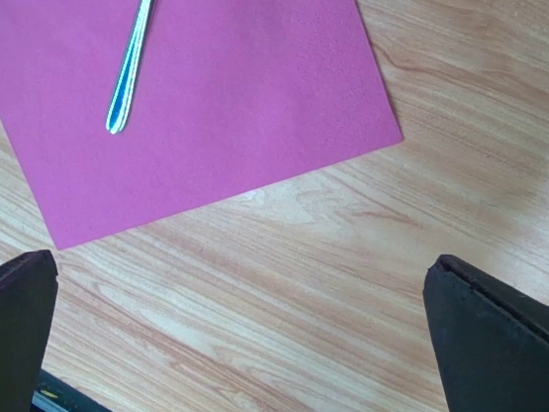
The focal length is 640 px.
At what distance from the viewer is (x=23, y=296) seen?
0.421 feet

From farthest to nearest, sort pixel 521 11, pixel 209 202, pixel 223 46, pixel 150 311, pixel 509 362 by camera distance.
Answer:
pixel 150 311 > pixel 209 202 > pixel 223 46 > pixel 521 11 > pixel 509 362

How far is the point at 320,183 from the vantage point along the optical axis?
11.62 inches

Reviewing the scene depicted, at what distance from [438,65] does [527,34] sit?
0.035 m

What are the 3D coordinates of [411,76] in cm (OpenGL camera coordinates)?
(5.7, 5.4, -26.9)

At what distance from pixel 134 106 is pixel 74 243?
89 millimetres

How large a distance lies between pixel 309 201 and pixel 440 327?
0.163 m

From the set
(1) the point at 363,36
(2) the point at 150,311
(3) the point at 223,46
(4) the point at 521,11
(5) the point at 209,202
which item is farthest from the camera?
(2) the point at 150,311

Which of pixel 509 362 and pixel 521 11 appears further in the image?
pixel 521 11

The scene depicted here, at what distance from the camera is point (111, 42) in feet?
1.004

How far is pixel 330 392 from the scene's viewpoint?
326 mm

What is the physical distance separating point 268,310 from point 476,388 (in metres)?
0.210

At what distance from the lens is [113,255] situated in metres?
0.344

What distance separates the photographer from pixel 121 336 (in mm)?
359

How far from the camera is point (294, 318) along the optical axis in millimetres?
320

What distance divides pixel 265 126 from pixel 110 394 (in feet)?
0.630

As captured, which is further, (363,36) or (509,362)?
(363,36)

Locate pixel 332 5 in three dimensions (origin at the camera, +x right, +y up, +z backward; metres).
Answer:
(0.024, 0.085, -0.269)

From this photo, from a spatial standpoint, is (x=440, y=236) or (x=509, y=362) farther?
(x=440, y=236)

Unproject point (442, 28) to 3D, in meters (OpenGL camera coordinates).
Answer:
(0.067, 0.072, -0.259)

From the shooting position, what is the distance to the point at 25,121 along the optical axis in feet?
1.101

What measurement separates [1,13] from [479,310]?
29.5 cm

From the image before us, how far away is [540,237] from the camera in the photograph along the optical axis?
0.272 m
